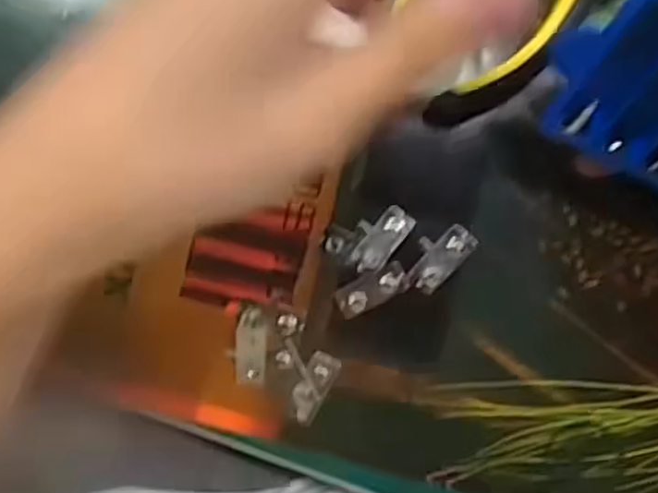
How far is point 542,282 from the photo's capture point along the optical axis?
29.3 cm

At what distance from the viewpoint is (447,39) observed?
16.3 cm

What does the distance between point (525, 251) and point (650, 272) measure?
0.050 m

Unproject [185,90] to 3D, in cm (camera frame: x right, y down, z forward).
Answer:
(-3.2, -3.5, 15.2)

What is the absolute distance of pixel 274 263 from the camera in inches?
11.75

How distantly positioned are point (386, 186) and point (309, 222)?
3.6cm

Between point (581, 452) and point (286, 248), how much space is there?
0.146 m

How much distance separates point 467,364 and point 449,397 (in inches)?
0.61

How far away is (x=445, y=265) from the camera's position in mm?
295

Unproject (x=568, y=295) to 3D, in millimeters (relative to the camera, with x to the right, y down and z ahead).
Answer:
(96, 20, 294)

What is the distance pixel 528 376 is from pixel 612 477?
51mm

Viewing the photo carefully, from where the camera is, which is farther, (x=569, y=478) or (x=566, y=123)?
(x=569, y=478)

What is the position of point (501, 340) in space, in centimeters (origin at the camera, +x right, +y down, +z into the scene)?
(7.0, 3.8, 29.5)

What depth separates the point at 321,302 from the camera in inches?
11.80

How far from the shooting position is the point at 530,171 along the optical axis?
292 millimetres

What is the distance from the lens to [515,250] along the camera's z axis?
0.293 metres

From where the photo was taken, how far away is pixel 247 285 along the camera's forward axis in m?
0.298

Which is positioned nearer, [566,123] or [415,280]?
[566,123]

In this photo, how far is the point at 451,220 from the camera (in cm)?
29.5
